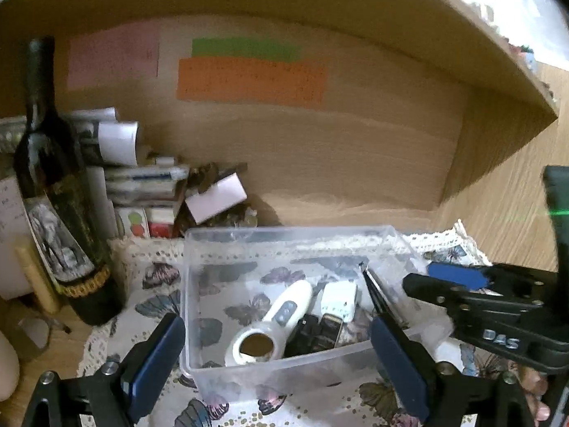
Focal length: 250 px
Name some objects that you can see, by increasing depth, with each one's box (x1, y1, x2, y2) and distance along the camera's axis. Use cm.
roll of tape: [225, 321, 288, 367], 19.4 cm
orange paper note: [177, 57, 326, 108], 27.4 cm
clear plastic box: [180, 226, 450, 404], 30.3 cm

